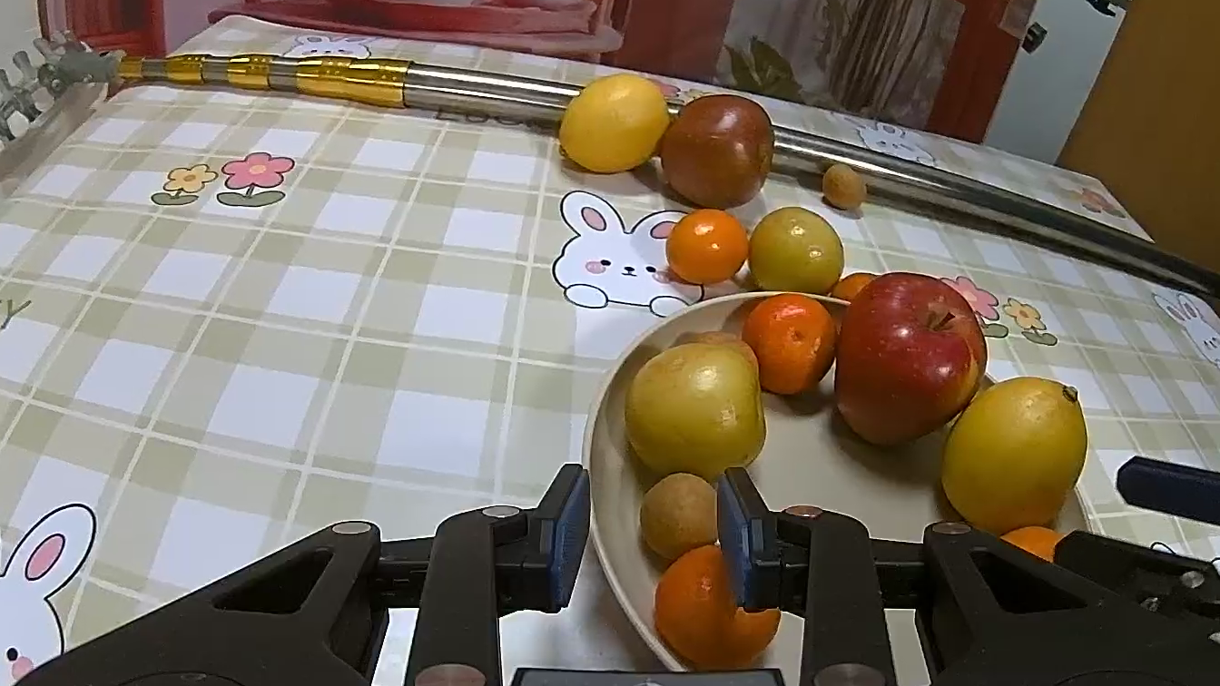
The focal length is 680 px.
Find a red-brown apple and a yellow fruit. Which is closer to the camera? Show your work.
Red-brown apple: pixel (912, 343), depth ≈ 22.4 cm
Yellow fruit: pixel (695, 401), depth ≈ 19.9 cm
Depths: 19.9 < 22.4
Answer: yellow fruit
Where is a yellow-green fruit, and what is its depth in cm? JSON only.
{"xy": [1013, 458], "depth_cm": 20.1}
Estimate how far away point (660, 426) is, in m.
0.198
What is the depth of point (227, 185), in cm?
29.8
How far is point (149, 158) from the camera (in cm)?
30.2
